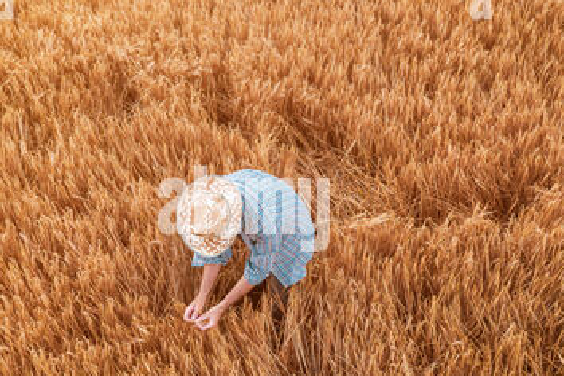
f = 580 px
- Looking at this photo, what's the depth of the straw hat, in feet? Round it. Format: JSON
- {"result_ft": 8}
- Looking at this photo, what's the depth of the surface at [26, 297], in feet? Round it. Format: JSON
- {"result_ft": 10}
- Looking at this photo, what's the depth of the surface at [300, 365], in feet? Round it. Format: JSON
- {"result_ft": 9}
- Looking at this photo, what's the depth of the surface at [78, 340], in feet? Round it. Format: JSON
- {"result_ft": 9}
